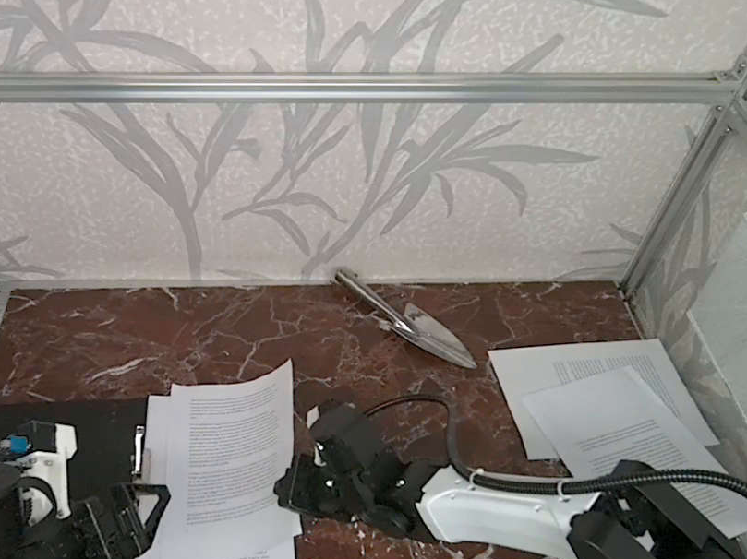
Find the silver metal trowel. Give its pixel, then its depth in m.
(409, 321), 1.176 m
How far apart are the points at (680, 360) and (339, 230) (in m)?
0.619
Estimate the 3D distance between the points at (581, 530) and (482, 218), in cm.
78.2
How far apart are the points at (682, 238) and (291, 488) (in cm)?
82.8
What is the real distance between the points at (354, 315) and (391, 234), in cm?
15.9
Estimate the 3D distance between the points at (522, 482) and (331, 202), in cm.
68.3
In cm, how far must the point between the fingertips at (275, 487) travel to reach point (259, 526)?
6.9
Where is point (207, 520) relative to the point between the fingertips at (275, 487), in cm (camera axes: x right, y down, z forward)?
-9.4, 5.1, 2.7
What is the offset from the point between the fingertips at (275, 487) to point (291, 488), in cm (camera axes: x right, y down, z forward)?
1.9, -2.1, -10.7
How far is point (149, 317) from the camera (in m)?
1.200
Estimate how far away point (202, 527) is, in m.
0.939
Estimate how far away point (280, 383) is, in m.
1.051
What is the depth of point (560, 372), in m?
1.122
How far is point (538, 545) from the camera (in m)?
0.567
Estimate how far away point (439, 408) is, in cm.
107.7
